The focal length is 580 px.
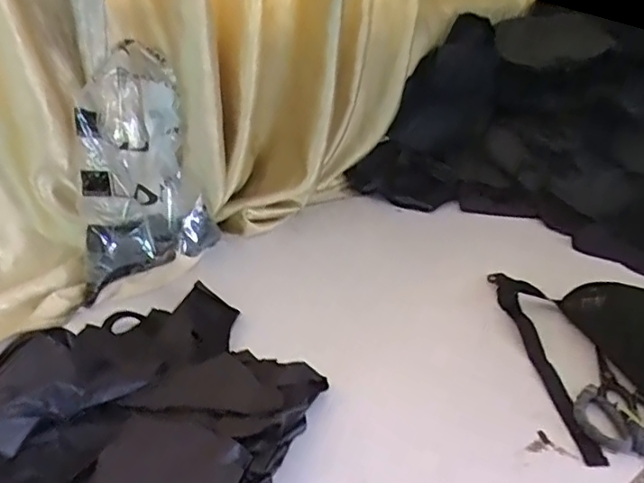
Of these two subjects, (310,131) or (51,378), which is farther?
(310,131)

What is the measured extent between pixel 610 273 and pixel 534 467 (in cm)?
51.9

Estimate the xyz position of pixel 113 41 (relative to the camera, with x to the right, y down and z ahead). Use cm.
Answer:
(-32.2, -30.8, 89.8)

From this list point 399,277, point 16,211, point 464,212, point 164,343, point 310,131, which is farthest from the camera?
point 399,277

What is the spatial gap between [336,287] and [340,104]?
0.445 m

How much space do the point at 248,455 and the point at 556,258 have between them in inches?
29.31

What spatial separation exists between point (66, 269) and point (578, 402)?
2.500 ft

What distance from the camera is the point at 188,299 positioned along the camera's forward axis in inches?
33.43

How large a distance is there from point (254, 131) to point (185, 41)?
0.816ft

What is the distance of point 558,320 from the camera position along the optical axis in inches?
32.61

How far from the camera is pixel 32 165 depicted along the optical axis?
0.855 metres

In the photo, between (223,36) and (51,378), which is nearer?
(51,378)

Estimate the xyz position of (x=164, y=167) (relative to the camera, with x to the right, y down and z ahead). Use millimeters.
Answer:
(-256, -121, 948)

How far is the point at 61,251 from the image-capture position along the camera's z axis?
94.4 cm

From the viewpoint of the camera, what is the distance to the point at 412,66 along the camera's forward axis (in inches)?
45.70

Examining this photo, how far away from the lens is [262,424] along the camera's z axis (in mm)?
596

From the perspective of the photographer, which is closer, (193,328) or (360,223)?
(193,328)

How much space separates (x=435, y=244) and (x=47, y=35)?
2.643ft

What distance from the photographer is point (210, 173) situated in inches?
39.34

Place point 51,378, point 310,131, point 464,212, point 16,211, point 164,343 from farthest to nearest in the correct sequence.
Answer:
point 464,212
point 310,131
point 16,211
point 164,343
point 51,378

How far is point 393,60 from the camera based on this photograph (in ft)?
3.804

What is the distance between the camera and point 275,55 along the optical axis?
102.0 cm

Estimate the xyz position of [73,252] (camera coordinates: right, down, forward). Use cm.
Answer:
(-40.4, 1.8, 94.6)
